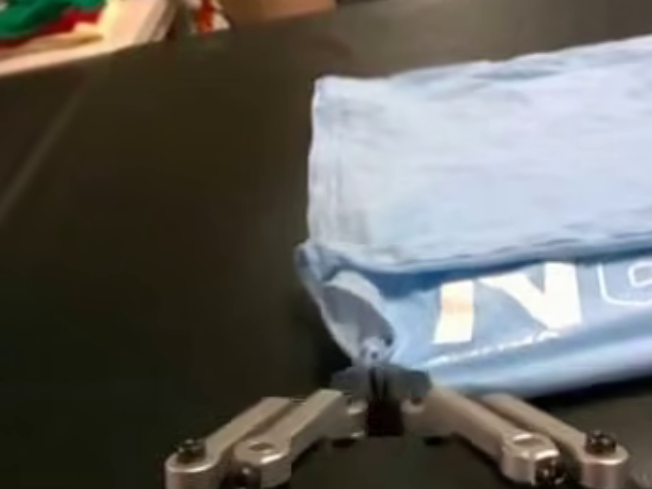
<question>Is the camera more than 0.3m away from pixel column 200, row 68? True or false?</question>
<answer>true</answer>
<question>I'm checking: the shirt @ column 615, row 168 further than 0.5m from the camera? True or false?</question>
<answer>false</answer>
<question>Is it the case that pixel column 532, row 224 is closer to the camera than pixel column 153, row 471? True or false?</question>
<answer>false</answer>
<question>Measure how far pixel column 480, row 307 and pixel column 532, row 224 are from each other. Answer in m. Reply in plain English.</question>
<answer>About 0.053m apart.</answer>
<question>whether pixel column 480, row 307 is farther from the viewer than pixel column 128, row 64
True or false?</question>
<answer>false</answer>
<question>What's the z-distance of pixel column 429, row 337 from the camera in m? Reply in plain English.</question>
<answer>I'd estimate 0.258m.</answer>
